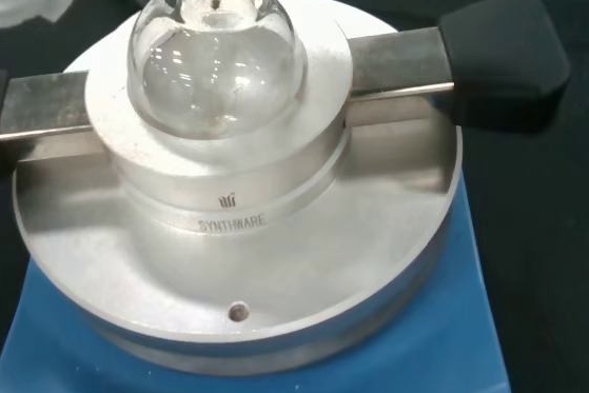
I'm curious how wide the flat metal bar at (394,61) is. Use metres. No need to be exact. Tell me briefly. Edge to edge, the flat metal bar at (394,61) spans 0.03 metres.
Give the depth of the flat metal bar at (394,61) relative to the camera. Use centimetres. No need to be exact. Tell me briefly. The camera is separated from the flat metal bar at (394,61) by 19 centimetres.
